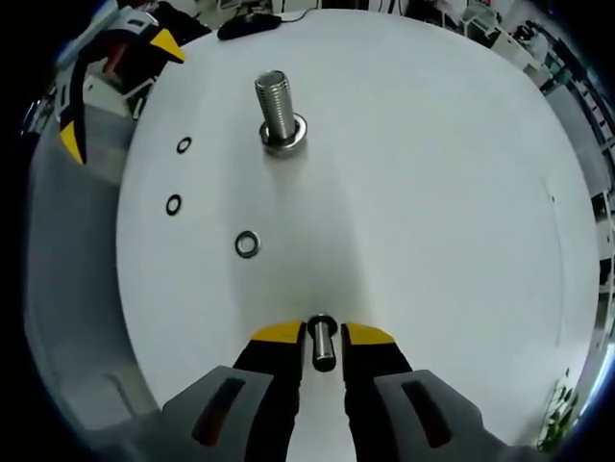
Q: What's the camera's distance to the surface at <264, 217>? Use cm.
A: Around 14 cm
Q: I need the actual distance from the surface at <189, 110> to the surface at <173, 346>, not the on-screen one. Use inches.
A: Around 9 in
